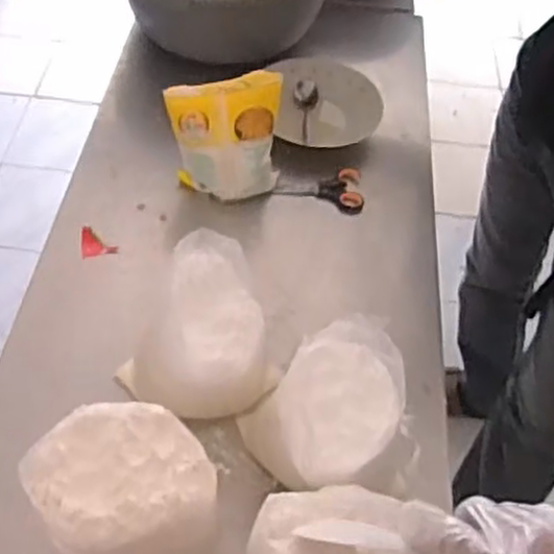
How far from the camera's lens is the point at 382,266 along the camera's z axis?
96.0 centimetres

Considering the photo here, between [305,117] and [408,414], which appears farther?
[305,117]

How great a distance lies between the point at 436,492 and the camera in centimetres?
80.2

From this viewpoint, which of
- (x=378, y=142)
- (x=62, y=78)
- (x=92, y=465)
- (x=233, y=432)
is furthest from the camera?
(x=62, y=78)

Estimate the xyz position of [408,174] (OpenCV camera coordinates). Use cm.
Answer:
(18.6, -14.6, 106.5)

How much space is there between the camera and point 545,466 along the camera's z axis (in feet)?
4.234

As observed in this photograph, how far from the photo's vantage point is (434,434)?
82.5 centimetres

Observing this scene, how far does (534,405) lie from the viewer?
126.8cm

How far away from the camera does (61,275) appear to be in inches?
35.20

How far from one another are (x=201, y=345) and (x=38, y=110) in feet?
5.996

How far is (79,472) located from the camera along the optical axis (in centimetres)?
56.8

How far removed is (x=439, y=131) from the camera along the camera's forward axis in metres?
2.417

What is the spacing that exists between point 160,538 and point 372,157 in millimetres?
689

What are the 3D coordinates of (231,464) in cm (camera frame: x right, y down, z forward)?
(-4.8, 19.1, 77.7)

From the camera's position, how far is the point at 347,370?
2.227 feet

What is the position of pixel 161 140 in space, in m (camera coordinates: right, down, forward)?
(-0.172, -0.203, 1.086)

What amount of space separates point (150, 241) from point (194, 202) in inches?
4.01

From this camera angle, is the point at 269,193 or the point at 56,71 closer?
the point at 269,193

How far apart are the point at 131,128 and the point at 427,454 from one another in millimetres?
614

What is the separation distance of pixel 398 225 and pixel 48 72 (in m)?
1.873

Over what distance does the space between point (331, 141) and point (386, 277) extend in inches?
8.54

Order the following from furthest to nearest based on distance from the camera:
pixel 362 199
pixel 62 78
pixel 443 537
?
pixel 62 78 > pixel 362 199 > pixel 443 537

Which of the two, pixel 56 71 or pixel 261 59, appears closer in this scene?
pixel 261 59
